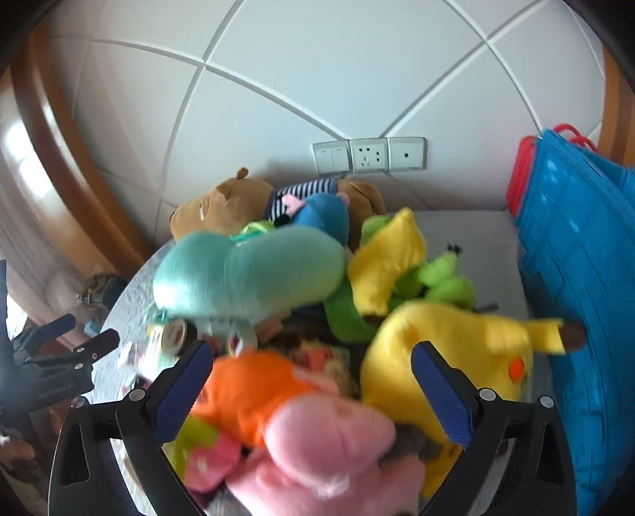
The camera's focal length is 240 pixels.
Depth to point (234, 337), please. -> It's 0.274 metres away.
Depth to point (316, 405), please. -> It's 0.172 metres away.
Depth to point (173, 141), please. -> It's 0.483 metres away.
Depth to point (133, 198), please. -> It's 0.615 metres away.
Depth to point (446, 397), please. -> It's 0.072 metres away.
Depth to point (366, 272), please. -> It's 0.281 metres away.
